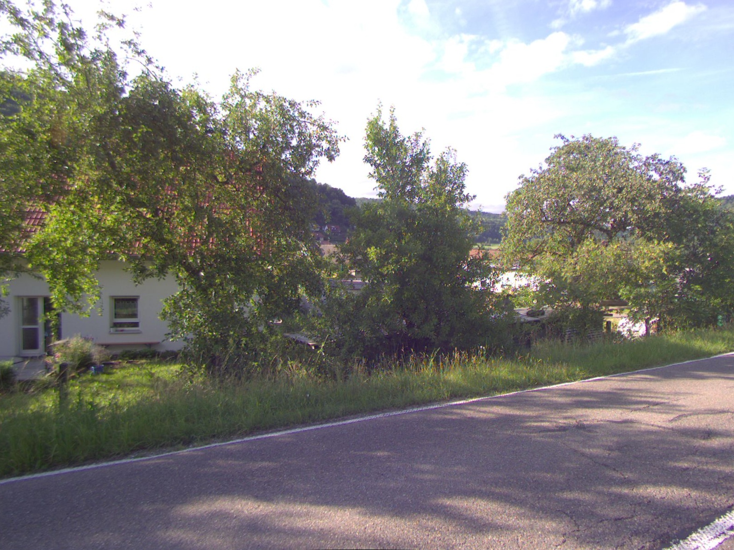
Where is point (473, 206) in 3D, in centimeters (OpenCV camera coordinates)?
(193, -118, 817)

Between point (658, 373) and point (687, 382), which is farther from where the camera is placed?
point (658, 373)

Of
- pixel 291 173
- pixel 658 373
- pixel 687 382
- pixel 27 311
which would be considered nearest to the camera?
pixel 687 382

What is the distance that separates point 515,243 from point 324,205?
8481 millimetres

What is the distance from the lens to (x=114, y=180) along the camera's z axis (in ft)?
32.7

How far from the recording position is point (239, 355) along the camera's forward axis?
8.34 m

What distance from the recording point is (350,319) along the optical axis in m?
8.16

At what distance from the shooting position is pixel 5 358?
13367 millimetres

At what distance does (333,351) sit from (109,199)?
21.8 feet

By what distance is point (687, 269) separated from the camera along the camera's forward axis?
16150 millimetres

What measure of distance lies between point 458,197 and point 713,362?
5.61 m

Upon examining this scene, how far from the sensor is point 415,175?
9.18m

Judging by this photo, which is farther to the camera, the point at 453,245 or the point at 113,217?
the point at 113,217

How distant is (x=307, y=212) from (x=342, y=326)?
209 inches

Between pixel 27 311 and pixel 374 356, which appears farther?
pixel 27 311

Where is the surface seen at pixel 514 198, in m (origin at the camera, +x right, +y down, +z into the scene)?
(5.11, -2.54, 15.67)

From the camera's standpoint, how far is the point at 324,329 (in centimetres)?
866

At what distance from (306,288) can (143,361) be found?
7.57 meters

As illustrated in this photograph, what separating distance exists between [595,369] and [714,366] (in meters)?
2.32

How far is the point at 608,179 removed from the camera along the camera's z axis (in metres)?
14.1

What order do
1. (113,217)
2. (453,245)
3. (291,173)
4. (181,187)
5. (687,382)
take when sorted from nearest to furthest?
(687,382), (453,245), (181,187), (113,217), (291,173)

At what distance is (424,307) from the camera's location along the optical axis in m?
8.26

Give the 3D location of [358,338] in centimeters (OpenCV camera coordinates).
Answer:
(-17, 118, 864)
